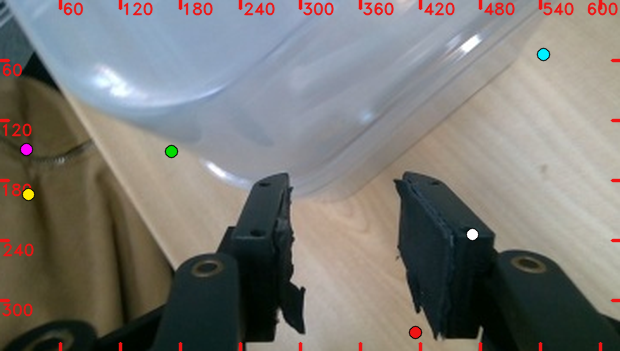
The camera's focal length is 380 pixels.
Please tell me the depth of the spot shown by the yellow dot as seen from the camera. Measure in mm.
The spot shown by the yellow dot sits about 276 mm away.
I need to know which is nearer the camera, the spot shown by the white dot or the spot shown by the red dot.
It's the spot shown by the white dot.
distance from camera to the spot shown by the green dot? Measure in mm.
It's 266 mm away.
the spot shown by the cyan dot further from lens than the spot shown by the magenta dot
no
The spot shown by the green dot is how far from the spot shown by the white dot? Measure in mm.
Somewhere around 236 mm.
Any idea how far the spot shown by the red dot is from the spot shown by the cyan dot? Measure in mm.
About 182 mm, straight-line.
